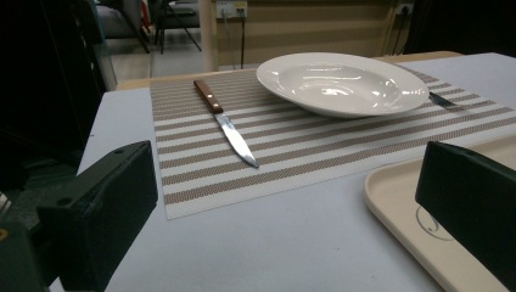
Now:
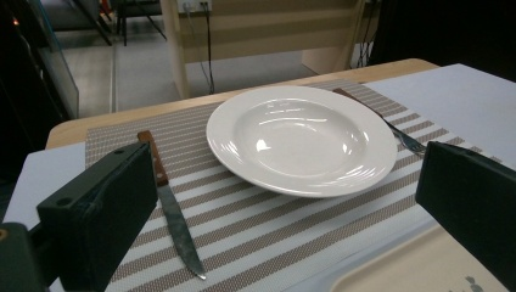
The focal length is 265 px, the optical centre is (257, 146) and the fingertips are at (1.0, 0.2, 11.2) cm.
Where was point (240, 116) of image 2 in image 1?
[284, 70]
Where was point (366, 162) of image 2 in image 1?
[399, 100]
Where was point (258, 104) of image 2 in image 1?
[300, 64]
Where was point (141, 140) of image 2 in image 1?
[198, 86]
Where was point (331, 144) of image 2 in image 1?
[365, 91]
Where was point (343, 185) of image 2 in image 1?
[377, 109]
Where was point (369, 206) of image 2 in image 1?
[402, 137]
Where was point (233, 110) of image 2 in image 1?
[278, 65]
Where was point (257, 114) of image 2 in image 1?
[299, 71]
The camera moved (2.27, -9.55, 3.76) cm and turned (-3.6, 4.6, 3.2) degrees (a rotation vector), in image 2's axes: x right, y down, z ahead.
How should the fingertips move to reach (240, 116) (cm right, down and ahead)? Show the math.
Match in image 1: (284, 70)
Lens distortion: small
Without the rotation = (284, 70) rotated by (3.6, -4.6, -3.2) degrees = (258, 51)
Shift in y = 51 - 116 = -65 px
Pixels from centre = 51 - 146 = -95 px
Depth = (focal length * move down - pixels from centre * move ahead) / shift = (265 * (-9.55) - (-95) * 3.76) / (-65) = (-2530.75 - (-357.2)) / (-65) = -2173.55 / (-65) = 33.4 cm
Right of the camera = (x - centre x) * depth / focal length = (240 - 257) * 33.4 / 265 = -2.1 cm
Down from the camera = (y - centre y) * depth / focal length = (116 - 146) * 33.4 / 265 = -3.8 cm
From the fingertips = (right, down, depth) - fingertips = (-2.1, -3.8, 33.4) - (1.0, 0.2, 11.2) = (-3.1, -4.0, 22.2) cm
Would closing now pinch that exact spot? no
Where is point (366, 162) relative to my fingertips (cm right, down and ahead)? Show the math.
Match in image 1: (399, 100)
Lens distortion: small
Without the rotation = (399, 100) rotated by (3.6, -4.6, -3.2) degrees = (371, 78)
Shift in y = 78 - 162 = -84 px
Pixels from centre = 78 - 146 = -68 px
Depth = (focal length * move down - pixels from centre * move ahead) / shift = (265 * (-9.55) - (-68) * 3.76) / (-84) = (-2530.75 - (-255.68)) / (-84) = -2275.07 / (-84) = 27.1 cm
Right of the camera = (x - centre x) * depth / focal length = (366 - 257) * 27.1 / 265 = 11.1 cm
Down from the camera = (y - centre y) * depth / focal length = (162 - 146) * 27.1 / 265 = 1.6 cm
From the fingertips = (right, down, depth) - fingertips = (11.1, 1.6, 27.1) - (1.0, 0.2, 11.2) = (10.1, 1.4, 15.9) cm
Would closing now pinch that exact spot? no
